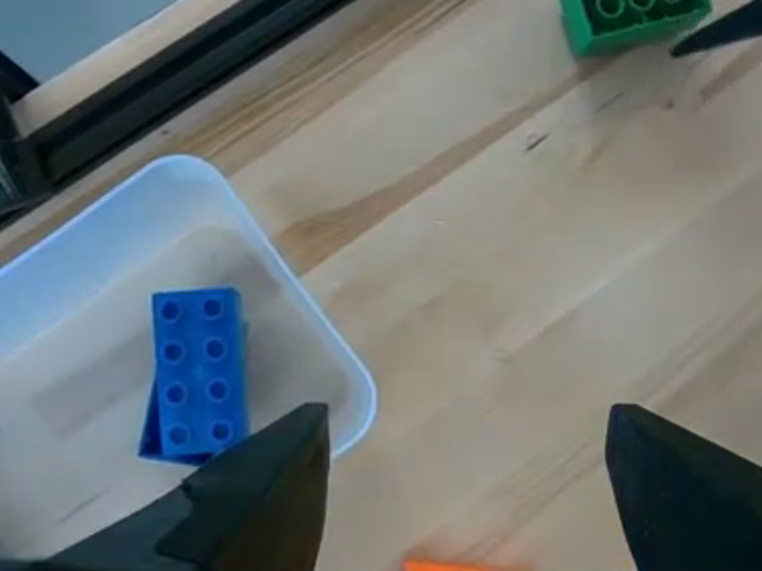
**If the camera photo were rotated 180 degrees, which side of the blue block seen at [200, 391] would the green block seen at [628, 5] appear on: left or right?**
left

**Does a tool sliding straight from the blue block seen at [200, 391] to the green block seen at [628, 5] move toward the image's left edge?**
no

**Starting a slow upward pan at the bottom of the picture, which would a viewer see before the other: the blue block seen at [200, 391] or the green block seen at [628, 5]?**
the blue block

